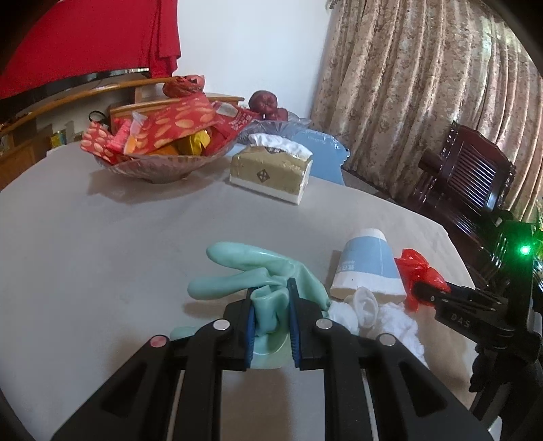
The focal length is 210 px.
the soft green rubber glove @ (258, 271) depth	4.6 in
farther of point (170, 302) and point (349, 215)	point (349, 215)
distance from camera to point (272, 184)	12.1 in
nearest to cam (point (139, 116)|point (297, 236))	point (297, 236)
